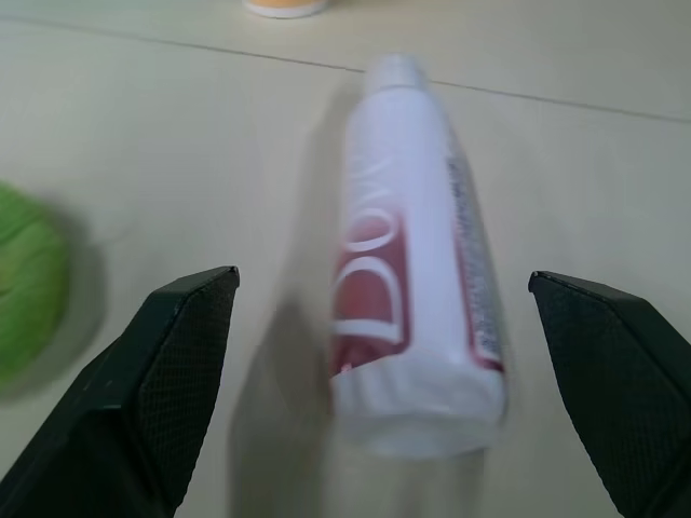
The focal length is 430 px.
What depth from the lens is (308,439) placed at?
103mm

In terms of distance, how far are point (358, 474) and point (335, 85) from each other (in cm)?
17.5

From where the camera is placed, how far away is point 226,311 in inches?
3.75

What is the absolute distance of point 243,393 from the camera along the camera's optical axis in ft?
0.356

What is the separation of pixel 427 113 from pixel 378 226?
52 millimetres

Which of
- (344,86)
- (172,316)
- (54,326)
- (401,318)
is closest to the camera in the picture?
(172,316)

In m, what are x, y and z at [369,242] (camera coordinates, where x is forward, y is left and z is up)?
(0.108, -0.008, 0.004)

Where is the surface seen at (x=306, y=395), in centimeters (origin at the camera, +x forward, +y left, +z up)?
(10.9, 0.9, -3.5)

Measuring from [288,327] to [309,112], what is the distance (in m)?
0.112

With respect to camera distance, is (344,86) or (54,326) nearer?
(54,326)

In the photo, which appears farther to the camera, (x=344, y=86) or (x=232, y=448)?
(x=344, y=86)

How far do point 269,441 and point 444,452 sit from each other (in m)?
0.041

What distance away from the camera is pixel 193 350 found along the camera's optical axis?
74 mm

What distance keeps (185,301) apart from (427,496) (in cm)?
7.0

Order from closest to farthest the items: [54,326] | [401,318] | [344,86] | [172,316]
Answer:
[172,316], [401,318], [54,326], [344,86]

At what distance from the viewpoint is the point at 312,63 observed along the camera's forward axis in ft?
0.738

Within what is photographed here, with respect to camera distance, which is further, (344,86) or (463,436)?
(344,86)

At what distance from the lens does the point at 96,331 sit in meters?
0.119

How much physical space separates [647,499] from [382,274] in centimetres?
6.1

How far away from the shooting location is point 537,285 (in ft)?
0.333

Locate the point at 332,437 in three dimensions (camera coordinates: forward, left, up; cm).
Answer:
(10.4, 0.2, -4.4)

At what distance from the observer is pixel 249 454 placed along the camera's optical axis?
99mm

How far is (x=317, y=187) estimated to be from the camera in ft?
0.525
